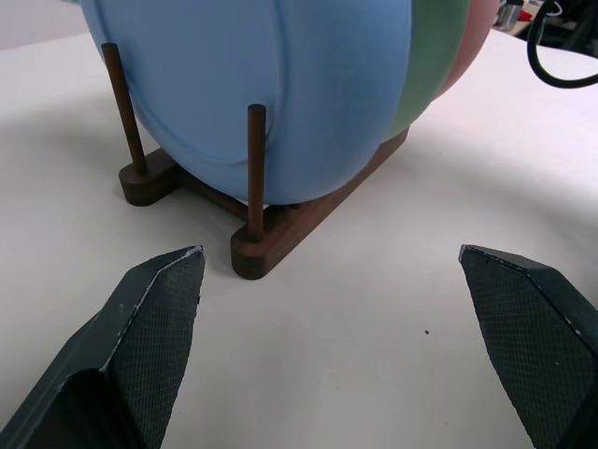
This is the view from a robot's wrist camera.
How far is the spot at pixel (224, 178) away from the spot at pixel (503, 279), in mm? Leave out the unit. 156
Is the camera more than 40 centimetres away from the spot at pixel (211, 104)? no
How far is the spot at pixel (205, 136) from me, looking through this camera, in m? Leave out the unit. 0.193
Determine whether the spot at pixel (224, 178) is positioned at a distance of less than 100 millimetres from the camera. no
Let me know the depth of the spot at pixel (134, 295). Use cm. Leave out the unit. 6.8
